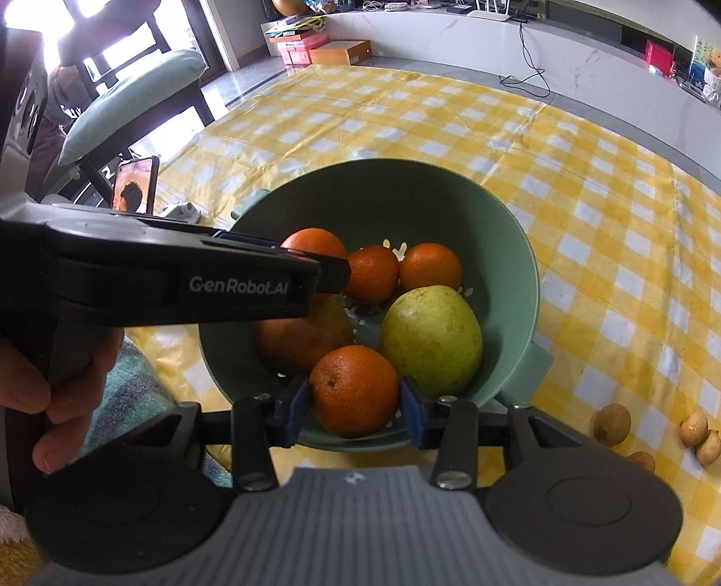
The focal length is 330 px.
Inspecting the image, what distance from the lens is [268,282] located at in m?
0.094

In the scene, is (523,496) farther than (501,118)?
No

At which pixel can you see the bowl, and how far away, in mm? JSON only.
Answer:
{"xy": [509, 252], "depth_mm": 187}

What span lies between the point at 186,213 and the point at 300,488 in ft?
1.260

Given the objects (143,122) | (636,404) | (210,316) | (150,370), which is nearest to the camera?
(210,316)

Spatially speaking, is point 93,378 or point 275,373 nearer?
point 93,378

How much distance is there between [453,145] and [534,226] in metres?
0.148

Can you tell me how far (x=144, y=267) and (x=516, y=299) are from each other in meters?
0.179

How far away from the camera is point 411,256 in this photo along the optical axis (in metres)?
0.229

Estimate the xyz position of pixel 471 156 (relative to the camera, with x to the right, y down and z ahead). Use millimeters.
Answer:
(132, -166, 339)

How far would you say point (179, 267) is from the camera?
68 mm

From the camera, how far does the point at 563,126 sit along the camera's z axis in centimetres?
35.1

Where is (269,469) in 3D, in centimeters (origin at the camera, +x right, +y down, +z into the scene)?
(-1.7, 3.3, 6.1)

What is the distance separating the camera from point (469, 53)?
1.267 metres

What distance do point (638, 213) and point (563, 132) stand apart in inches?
6.26

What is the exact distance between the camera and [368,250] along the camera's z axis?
235mm

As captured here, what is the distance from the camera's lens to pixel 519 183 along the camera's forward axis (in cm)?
30.5

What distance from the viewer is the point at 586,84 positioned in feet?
3.265
